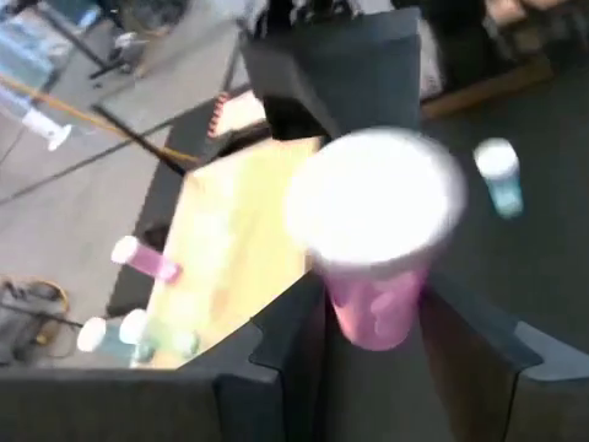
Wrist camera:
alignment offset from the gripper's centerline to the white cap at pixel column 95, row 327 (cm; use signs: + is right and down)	-21.4, +14.1
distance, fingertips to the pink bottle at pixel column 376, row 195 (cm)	4.5
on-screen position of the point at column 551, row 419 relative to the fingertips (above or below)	below
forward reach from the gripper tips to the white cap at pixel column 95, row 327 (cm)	18.8
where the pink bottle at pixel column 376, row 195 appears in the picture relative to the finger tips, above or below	above
